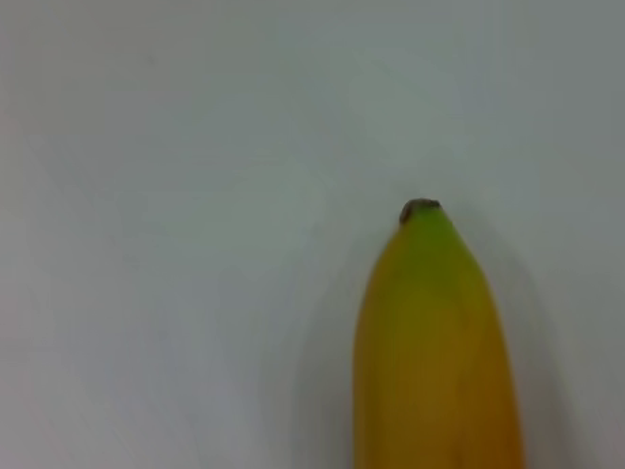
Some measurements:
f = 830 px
viewer distance to point (63, 120): 23 centimetres
point (165, 108) distance from viewpoint: 23 centimetres
camera range to point (268, 46): 23 centimetres
